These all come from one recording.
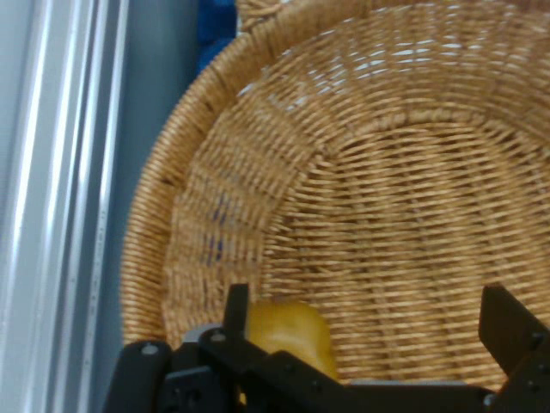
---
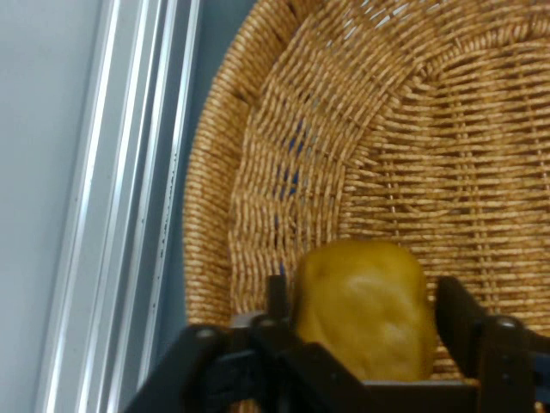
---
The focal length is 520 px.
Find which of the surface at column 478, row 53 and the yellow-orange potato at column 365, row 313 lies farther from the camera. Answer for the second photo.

the surface at column 478, row 53

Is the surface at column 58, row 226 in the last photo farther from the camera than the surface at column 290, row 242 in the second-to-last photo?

yes

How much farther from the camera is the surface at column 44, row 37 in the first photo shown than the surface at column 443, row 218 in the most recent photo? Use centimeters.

20.4 centimetres

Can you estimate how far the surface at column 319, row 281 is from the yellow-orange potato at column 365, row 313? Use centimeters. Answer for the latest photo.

1.9 centimetres

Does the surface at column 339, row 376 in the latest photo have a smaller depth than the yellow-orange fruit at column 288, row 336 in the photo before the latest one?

yes

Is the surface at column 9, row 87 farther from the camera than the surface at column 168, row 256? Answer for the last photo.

no

